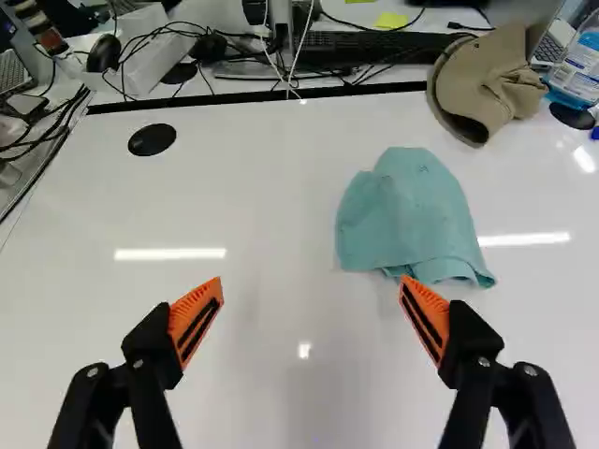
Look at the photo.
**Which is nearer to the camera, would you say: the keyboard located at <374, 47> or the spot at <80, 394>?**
the spot at <80, 394>

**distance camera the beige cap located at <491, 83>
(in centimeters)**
39.4 cm

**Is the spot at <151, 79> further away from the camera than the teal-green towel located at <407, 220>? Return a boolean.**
true

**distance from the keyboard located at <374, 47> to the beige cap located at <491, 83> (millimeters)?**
237 mm

